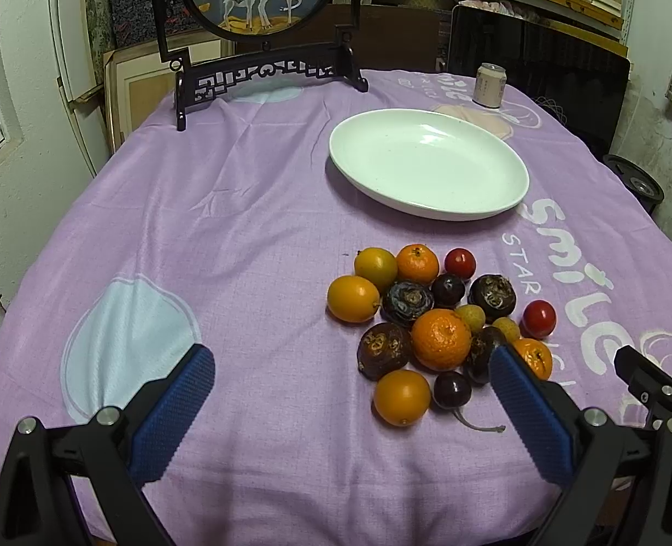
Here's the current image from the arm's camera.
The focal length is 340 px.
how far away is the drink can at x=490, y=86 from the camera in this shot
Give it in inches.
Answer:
21.9
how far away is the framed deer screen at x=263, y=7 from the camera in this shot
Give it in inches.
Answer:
18.2
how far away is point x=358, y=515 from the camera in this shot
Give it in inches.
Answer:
6.3
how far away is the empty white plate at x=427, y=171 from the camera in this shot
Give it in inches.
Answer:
15.6
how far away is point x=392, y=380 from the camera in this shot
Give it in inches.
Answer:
7.8
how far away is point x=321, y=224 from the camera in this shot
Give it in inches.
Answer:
13.2
